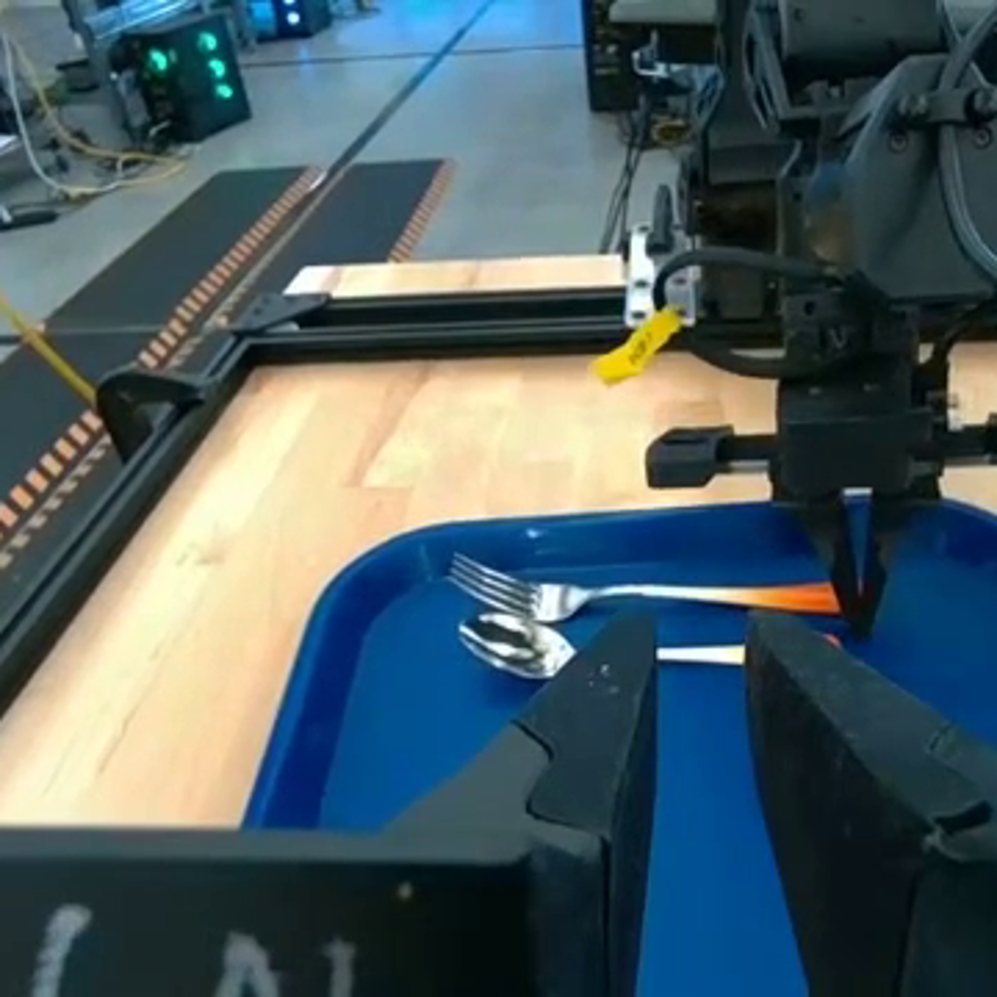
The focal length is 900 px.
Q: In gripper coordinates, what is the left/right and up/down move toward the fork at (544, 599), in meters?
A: Go 0.047 meters left and 0.138 meters down.
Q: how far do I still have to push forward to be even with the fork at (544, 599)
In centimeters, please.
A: Close to 30.3 centimeters.
